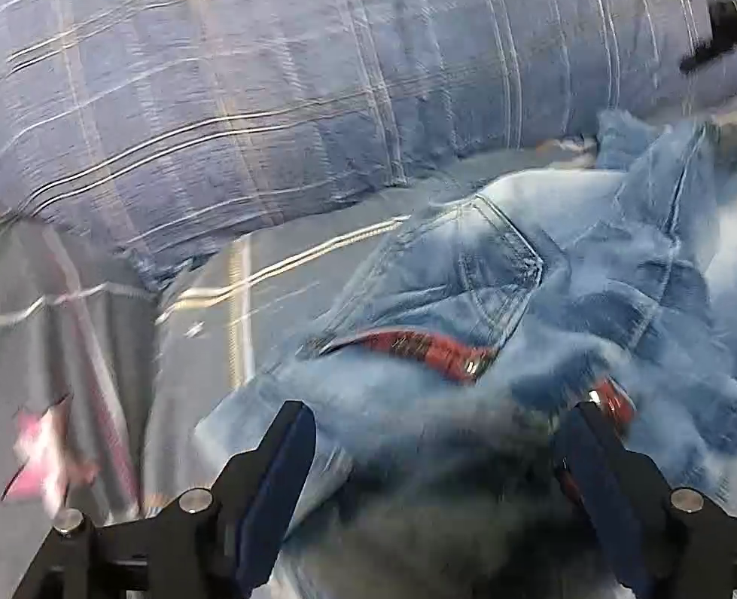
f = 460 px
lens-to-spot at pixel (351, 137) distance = 457 mm
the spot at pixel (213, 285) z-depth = 441 mm
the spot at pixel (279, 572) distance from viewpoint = 229 mm
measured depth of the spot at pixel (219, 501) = 83 mm
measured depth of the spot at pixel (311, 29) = 405 mm
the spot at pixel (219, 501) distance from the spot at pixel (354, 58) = 442 mm
